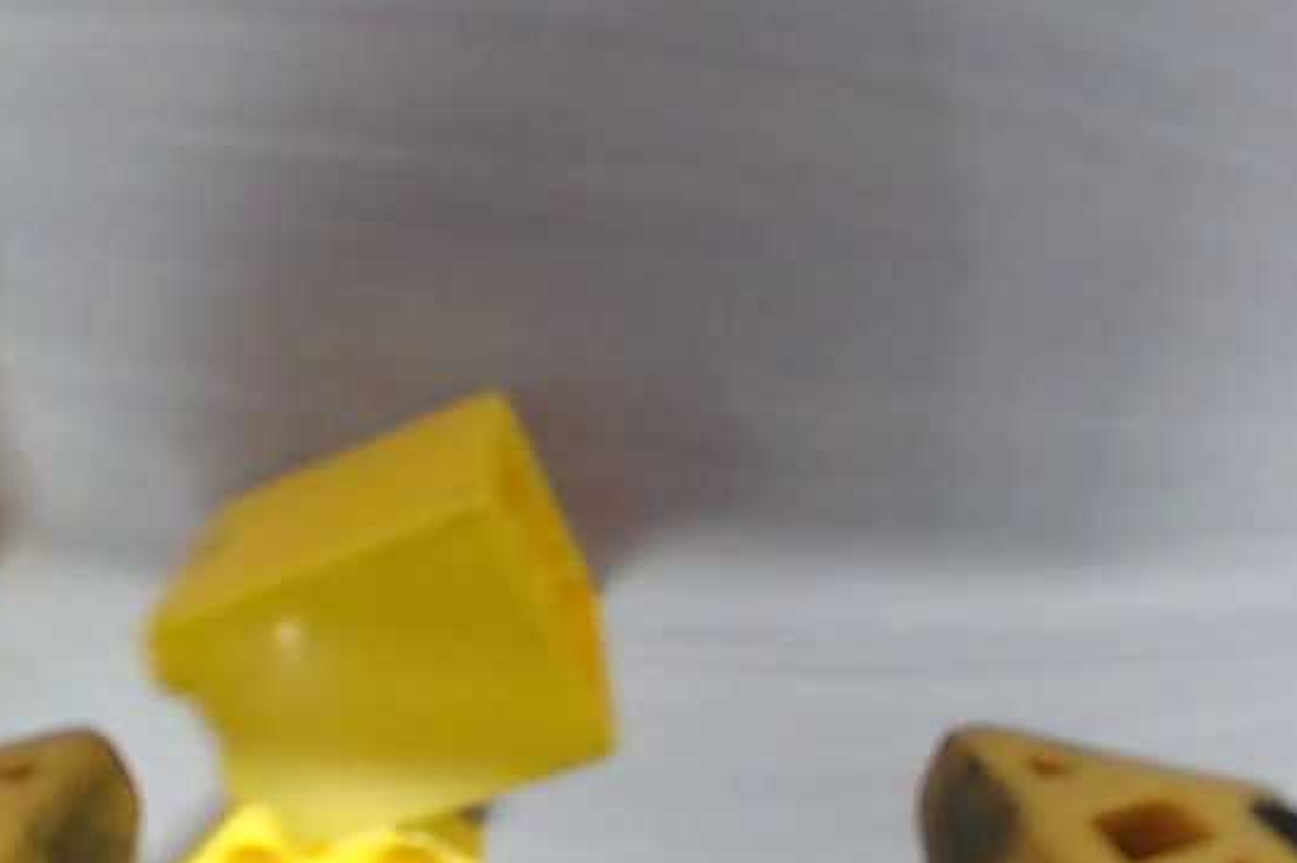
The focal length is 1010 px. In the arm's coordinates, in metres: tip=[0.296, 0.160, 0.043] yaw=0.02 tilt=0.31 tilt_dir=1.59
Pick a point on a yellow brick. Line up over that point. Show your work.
Yellow brick: pixel (380, 628)
Going straight down, the gripper lands at: (560, 643)
Error right in the image ~ -0.017 m
Error up in the image ~ 0.021 m
Image right, in the arm's axes = (cos(yaw), sin(yaw)) = (cos(0.02), sin(0.02)) = (1.000, 0.020)
Image up, in the arm's axes = (-sin(yaw), cos(yaw)) = (-0.020, 1.000)
Move = error right * image right + error up * image up = -0.017 * (1.000, 0.020) + 0.021 * (-0.020, 1.000) = (-0.017, 0.021) m
Target = tip + move = (0.296, 0.160) + (-0.017, 0.021) = (0.279, 0.181) m
Distance to move = sqrt((-0.017)**2 + 0.021**2) = 0.027 m
Lined up to begin with (within 0.02 m)? 0.027 >= 0.02, so no
